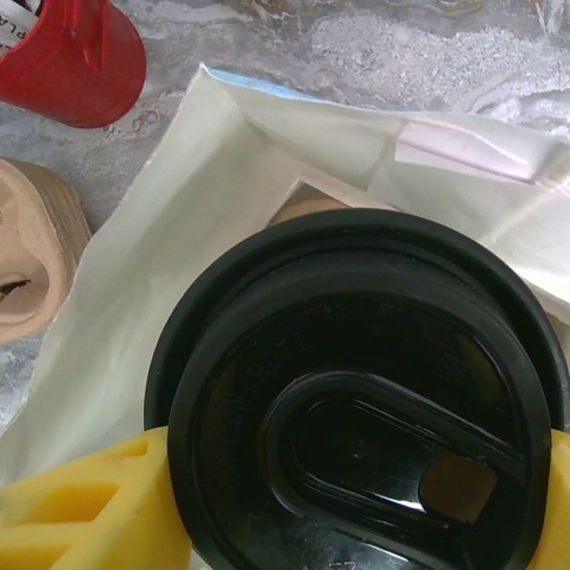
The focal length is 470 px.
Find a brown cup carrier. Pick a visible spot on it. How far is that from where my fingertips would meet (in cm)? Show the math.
Where the fingertips would meet: pixel (355, 461), depth ≈ 9.3 cm
Brown cup carrier: pixel (25, 226), depth ≈ 25.7 cm
Forward = object depth - fingertip depth = 25.7 - 9.3 = 16.4 cm
Right of the fingertips ≈ -18.2 cm
Down from the fingertips ≈ -6.8 cm
Straight-line distance = √(forward² + right² + down²) = √(16.4² + (-18.2)² + (-6.8)²) = 25.4 cm
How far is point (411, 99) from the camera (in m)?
0.337
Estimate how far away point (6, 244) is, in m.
0.291
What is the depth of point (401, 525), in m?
0.088
